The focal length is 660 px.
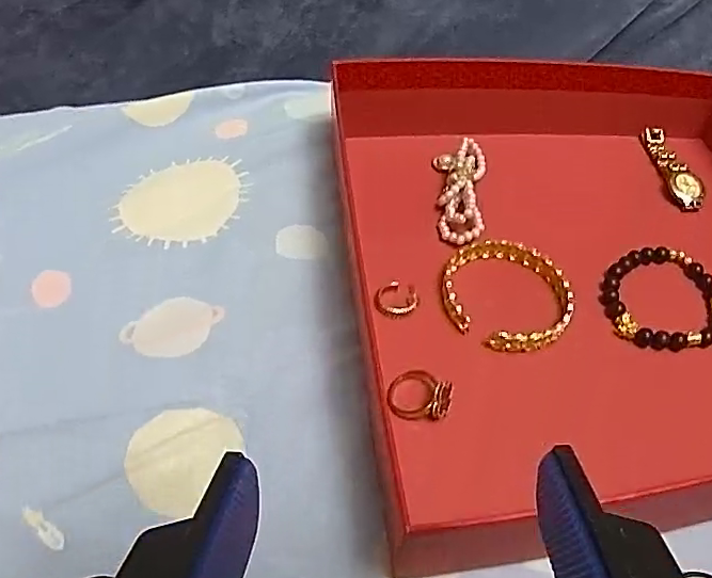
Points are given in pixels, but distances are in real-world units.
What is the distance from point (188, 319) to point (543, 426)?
0.150 meters

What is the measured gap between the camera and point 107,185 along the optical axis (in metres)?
0.322

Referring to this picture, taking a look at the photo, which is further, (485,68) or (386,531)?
(485,68)

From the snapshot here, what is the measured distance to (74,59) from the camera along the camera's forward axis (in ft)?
2.444

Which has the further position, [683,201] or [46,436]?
[683,201]

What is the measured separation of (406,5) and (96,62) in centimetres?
38.8

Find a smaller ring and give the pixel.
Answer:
(395, 300)

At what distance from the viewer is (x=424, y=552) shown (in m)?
0.182

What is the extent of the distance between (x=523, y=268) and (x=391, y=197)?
7.5cm

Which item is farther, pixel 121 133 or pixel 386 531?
pixel 121 133

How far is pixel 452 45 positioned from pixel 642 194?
19.61 inches

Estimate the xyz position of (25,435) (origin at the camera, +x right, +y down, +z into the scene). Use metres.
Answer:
(-0.129, 0.056, 0.230)

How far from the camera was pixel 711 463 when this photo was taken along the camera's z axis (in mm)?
233

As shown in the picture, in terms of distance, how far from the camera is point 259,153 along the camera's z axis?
0.344 metres

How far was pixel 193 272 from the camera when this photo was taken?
0.944 feet

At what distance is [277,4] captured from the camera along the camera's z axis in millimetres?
731

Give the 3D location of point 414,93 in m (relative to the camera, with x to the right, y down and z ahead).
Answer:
(0.030, -0.103, 0.339)

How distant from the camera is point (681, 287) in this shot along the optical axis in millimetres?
294
